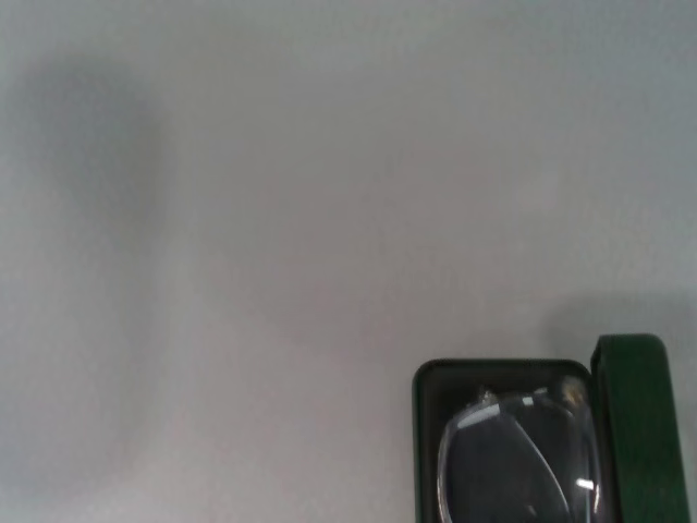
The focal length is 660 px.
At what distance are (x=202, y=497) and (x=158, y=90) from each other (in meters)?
0.176

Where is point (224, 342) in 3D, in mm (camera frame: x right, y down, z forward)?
(-53, 32, 270)

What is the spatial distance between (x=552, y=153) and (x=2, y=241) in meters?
0.240

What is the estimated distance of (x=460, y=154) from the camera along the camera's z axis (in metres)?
0.297

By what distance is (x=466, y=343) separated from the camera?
0.273 m

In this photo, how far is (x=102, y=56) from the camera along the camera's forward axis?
0.997 ft

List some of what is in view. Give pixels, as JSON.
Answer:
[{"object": "green glasses case", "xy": [637, 425]}, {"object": "clear glasses", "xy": [512, 457]}]

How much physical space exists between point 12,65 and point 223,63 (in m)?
0.095

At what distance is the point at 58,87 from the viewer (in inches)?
11.76

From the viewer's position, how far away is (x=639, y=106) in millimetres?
305

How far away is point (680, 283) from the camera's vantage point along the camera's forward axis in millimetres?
284

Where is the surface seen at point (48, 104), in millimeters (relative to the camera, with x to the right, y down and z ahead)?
(-137, -71, 296)

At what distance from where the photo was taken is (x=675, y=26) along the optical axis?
31.6 centimetres

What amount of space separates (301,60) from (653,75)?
0.164 m

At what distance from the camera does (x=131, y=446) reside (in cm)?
25.7
